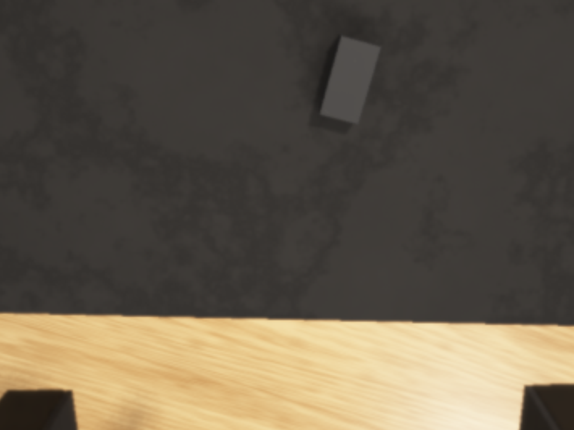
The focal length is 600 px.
[request] How far do you reckon pixel 173,104 is from the block located at 348,80?
[reply] 11.3 cm
[request] How far back from the lens is the block located at 348,80?
[reply] 36.1 cm
[request] how far away is pixel 230,359 from the camera in this shot
[reply] 44.7 cm
[request] Between pixel 67,29 and pixel 183,280, how much farther out is the latter?
[reply] 5.6 cm
[request] If you measured from the camera, would pixel 173,104 or pixel 261,382 be closer?
[reply] pixel 173,104
[request] How far from pixel 261,382 is pixel 183,280?
[reply] 10.0 cm
[request] Does the gap between the lens and pixel 202,335 exceed 20 cm?
[reply] yes
[request] If you measured straight from pixel 202,335 to pixel 230,359 with a ruler, what would you get?
[reply] 2.8 cm
